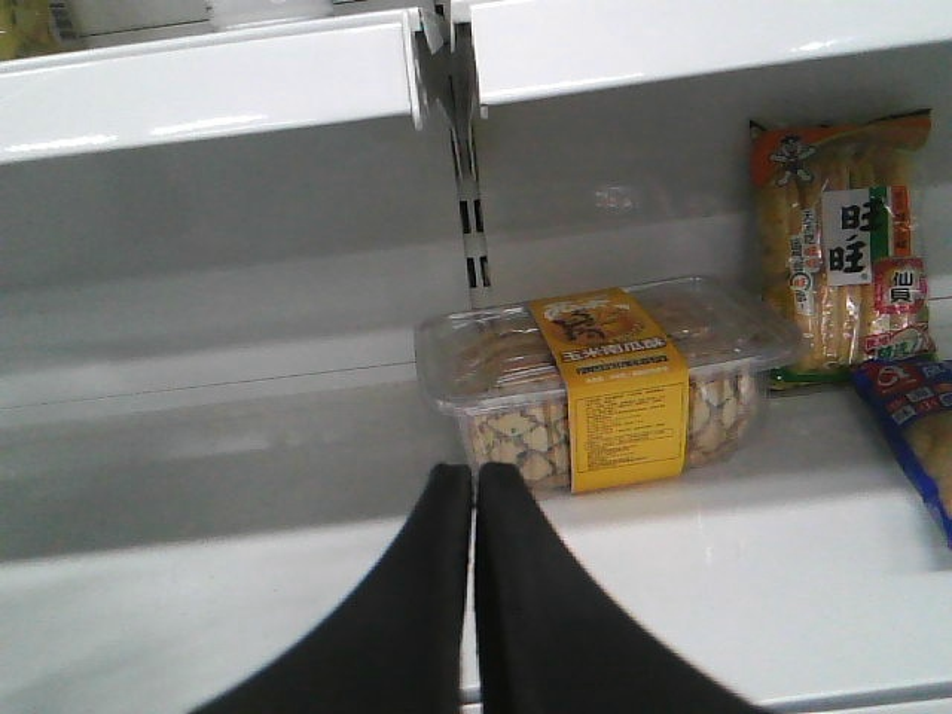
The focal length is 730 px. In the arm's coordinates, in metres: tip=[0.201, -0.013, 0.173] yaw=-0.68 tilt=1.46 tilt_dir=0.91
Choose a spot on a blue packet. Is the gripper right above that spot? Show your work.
Blue packet: pixel (914, 432)
Going straight down, the gripper lands: below the image
Error right in the image ~ 0.246 m
Error up in the image ~ 0.285 m
Image right, in the arm's axes = (cos(yaw), sin(yaw)) = (cos(-0.68), sin(-0.68)) = (0.778, -0.629)
Image up, in the arm's axes = (-sin(yaw), cos(yaw)) = (0.629, 0.778)
Move = error right * image right + error up * image up = 0.246 * (0.778, -0.629) + 0.285 * (0.629, 0.778) = (0.371, 0.067) m
Goal = tip + move = (0.201, -0.013) + (0.371, 0.067) = (0.572, 0.054) m
Length of the move = sqrt(0.371**2 + 0.067**2) = 0.377 m
Lined up (within 0.02 m)? 0.377 >= 0.02, so no
